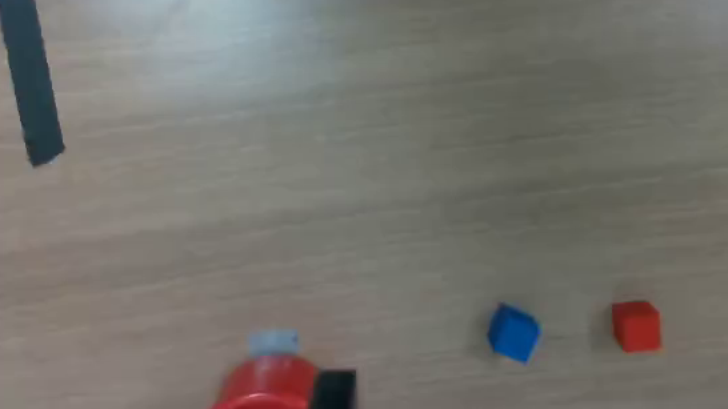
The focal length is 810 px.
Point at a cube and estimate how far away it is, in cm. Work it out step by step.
Pixel: (514, 333)
Edge pixels: (491, 323), (536, 343)
Span in the image = √((536 − 491)² + (343 − 323)²) = 49 px
Physical span ≈ 3.3 cm
Distance from the camera = focal length × physical span ÷ span in the image = 810 × 3.3 ÷ 49 = 54.6 cm
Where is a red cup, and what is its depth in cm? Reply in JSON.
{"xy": [264, 396], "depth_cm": 48.6}
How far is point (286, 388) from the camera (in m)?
0.500
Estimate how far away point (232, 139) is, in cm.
53.4
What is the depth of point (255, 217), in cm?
54.3
